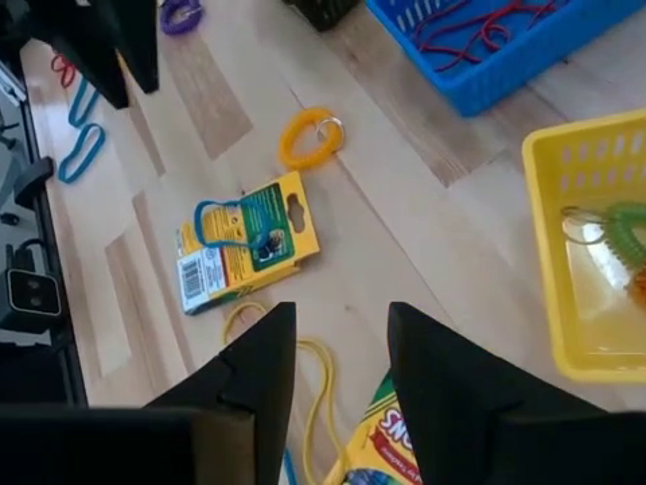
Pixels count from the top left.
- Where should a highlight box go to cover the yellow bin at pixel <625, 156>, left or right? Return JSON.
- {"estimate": "right"}
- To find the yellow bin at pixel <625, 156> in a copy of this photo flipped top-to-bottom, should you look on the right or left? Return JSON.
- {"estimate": "right"}
